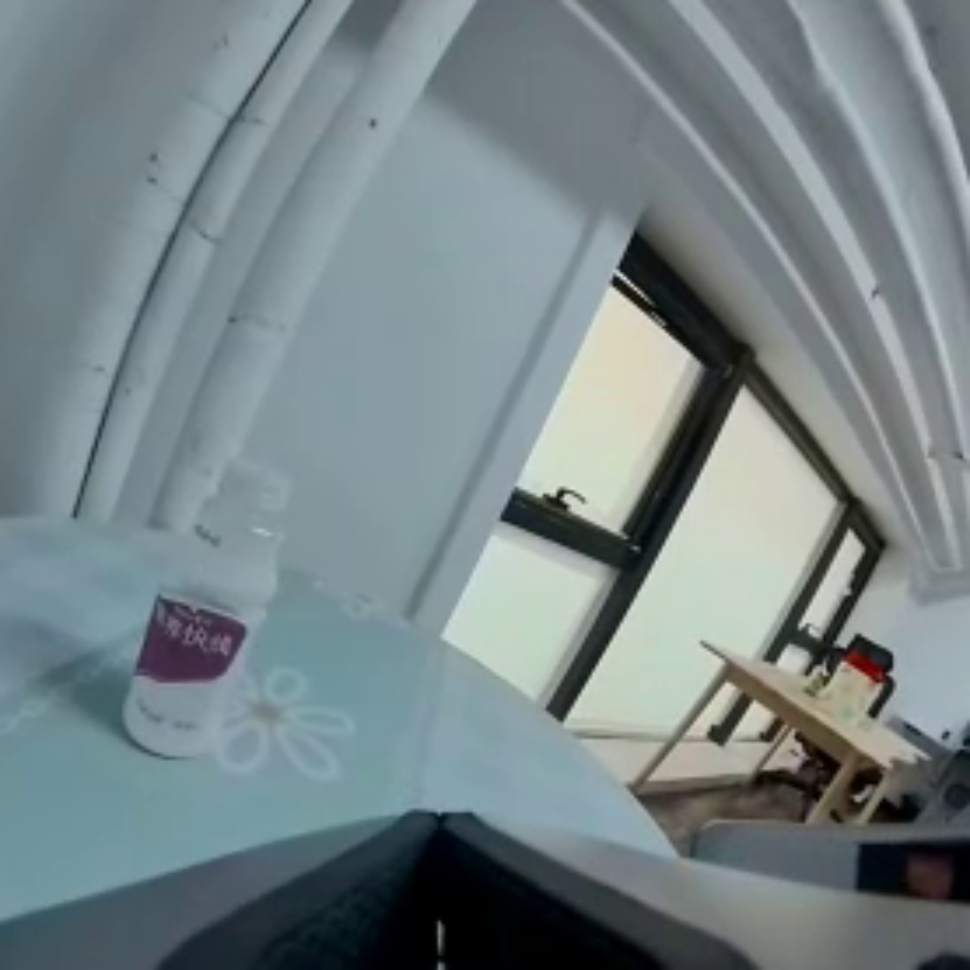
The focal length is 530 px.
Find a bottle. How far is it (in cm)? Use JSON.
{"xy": [208, 618], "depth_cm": 28.6}
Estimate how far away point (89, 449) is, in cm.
59.4
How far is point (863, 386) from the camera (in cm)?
170.4
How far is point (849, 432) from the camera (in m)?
1.82
